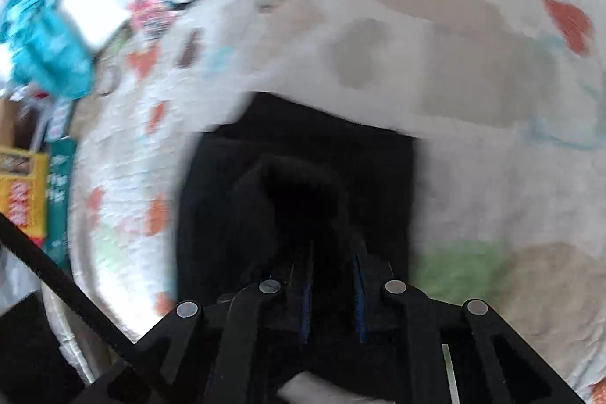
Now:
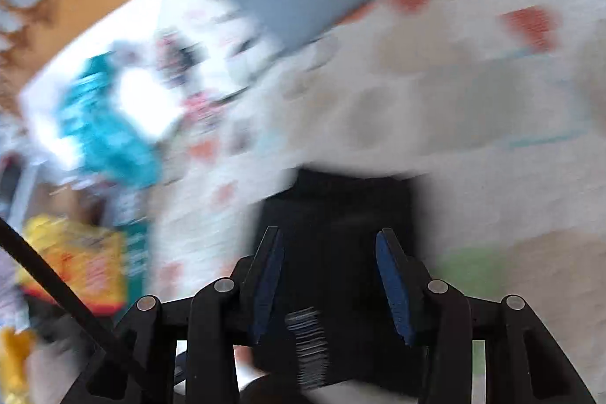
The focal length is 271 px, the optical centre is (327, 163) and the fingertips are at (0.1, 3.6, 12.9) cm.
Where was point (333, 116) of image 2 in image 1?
[311, 41]
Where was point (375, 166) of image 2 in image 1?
[359, 112]
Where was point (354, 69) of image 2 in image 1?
out of view
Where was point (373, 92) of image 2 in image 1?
[369, 26]
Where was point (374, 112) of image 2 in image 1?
[366, 49]
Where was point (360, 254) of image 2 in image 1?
[323, 221]
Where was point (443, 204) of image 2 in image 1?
[442, 179]
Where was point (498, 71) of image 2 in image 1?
[525, 50]
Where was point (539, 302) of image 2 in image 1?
[532, 312]
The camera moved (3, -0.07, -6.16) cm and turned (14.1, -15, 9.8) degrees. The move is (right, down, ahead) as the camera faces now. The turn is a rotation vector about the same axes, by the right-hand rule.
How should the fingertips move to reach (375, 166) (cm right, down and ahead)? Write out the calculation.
Same point in image 1: (359, 112)
Lens distortion: small
With the camera's turn undone = (359, 112) rotated by (-14.1, 15, -9.8) degrees = (430, 167)
Shift in x = 430 − 375 = 55 px
Pixels from centre = 430 − 327 = 103 px
Depth = (focal length × move right − pixels from centre × move ahead) / shift = (271 × 3 − 103 × (-6.16)) / 55 = (813 − (-634.48)) / 55 = 1447.48 / 55 = 26.3 cm
Right of the camera = (x − centre x) × depth / focal length = (375 − 327) × 26.3 / 271 = 4.7 cm
Down from the camera = (y − centre y) × depth / focal length = (166 − 163) × 26.3 / 271 = 0.3 cm
Offset = (right, down, depth) − fingertips = (4.7, 0.3, 26.3) − (0.1, 3.6, 12.9) = (4.6, -3.3, 13.4) cm
Between the fingers? no
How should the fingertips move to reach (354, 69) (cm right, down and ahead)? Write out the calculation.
Same point in image 1: out of view, so can't triangulate
Depth ≈ 33.5 cm
Right of the camera ≈ 3.6 cm
Down from the camera ≈ -12.2 cm
Offset = (right, down, depth) − fingertips = (3.6, -12.2, 33.5) − (0.1, 3.6, 12.9) = (3.5, -15.8, 20.6) cm
Between the fingers? no
